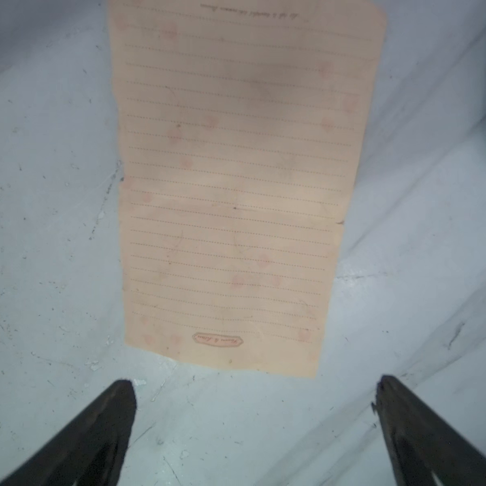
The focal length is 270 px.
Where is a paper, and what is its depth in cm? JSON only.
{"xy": [244, 82], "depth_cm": 15.1}
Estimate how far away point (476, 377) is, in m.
0.19
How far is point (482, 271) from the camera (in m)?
0.17
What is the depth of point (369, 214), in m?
0.17
